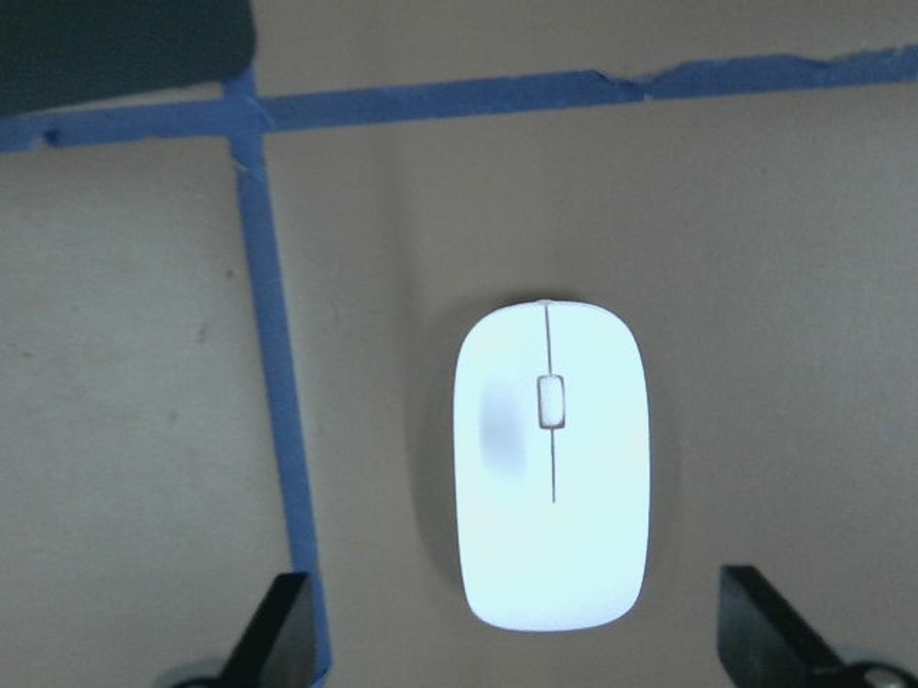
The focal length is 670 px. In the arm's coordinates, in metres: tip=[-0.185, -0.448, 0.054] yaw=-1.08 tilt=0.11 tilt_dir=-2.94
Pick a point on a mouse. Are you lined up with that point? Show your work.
Mouse: at (550, 386)
Spot straight below the gripper: (505, 504)
Error right in the picture ≈ 0.013 m
Error up in the picture ≈ 0.036 m
Picture right, in the arm's axes = (cos(yaw), sin(yaw)) = (cos(-1.08), sin(-1.08)) = (0.471, -0.882)
Picture up, in the arm's axes = (-sin(yaw), cos(yaw)) = (0.882, 0.471)
Move = error right × picture right + error up × picture up = 0.013 × (0.471, -0.882) + 0.036 × (0.882, 0.471) = (0.038, 0.005) m
New position = tip + move = (-0.185, -0.448) + (0.038, 0.005) = (-0.147, -0.443) m
Distance to move = √(0.038² + 0.005²) = 0.038 m
Lined up (within 0.02 m)? 0.038 ≥ 0.02, so no
